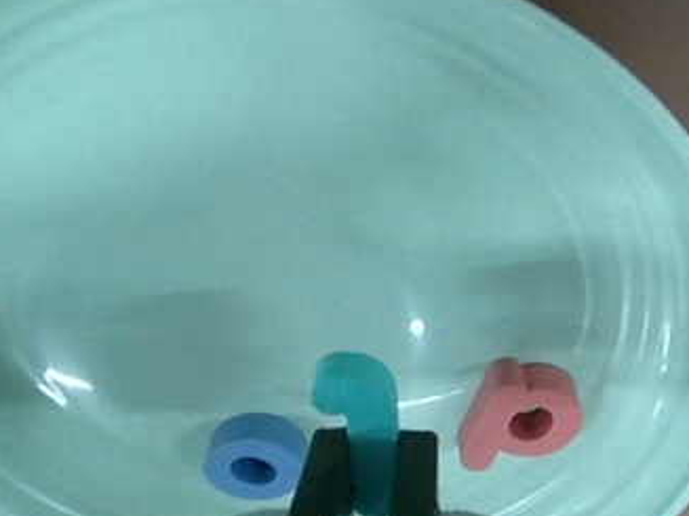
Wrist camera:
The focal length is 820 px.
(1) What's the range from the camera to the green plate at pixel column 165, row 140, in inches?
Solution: About 6.3 inches.
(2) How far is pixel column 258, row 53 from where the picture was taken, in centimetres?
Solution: Somewhere near 14.7 centimetres.
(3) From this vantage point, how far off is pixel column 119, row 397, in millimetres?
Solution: It's about 204 millimetres away.
